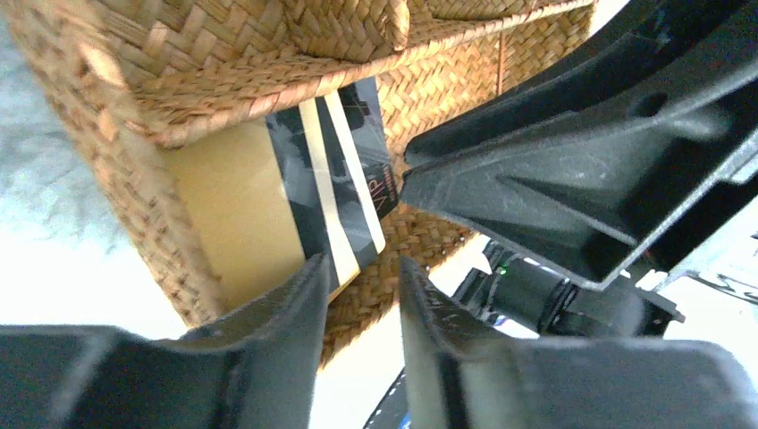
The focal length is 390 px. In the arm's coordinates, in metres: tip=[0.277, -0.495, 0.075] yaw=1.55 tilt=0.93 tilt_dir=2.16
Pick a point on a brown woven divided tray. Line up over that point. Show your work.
Brown woven divided tray: pixel (159, 71)
Where the gripper would land: (338, 250)
Error right in the picture ≈ -0.041 m
Error up in the picture ≈ 0.068 m
Picture right, in the arm's axes = (cos(yaw), sin(yaw)) = (cos(1.55), sin(1.55)) = (0.021, 1.000)
Picture up, in the arm's axes = (-sin(yaw), cos(yaw)) = (-1.000, 0.021)
Move = error right · picture right + error up · picture up = -0.041 · (0.021, 1.000) + 0.068 · (-1.000, 0.021) = (-0.069, -0.040) m
Goal = tip + move = (0.277, -0.495) + (-0.069, -0.040) = (0.208, -0.535) m
Distance to move = √((-0.069)² + (-0.040)²) = 0.080 m
Lined up before the move (within 0.02 m)? 0.080 ≥ 0.02, so no
